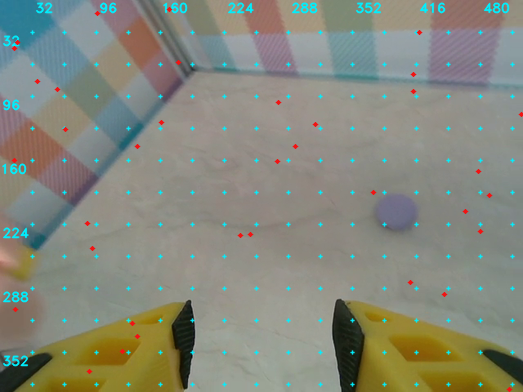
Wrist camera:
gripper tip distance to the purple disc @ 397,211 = 0.358m
